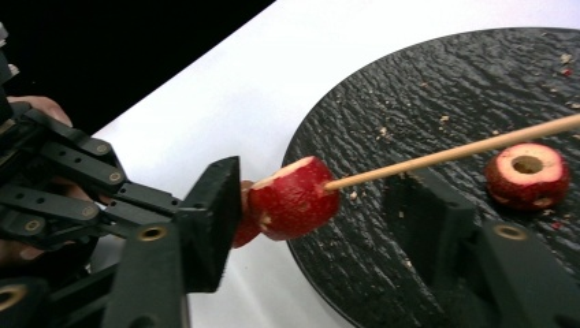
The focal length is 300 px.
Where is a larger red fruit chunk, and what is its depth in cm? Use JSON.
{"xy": [293, 205], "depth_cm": 9.7}
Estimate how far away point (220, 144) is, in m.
0.295
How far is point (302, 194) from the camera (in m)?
0.097
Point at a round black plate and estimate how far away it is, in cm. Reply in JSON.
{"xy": [472, 85], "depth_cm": 19.1}
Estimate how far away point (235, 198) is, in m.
0.091
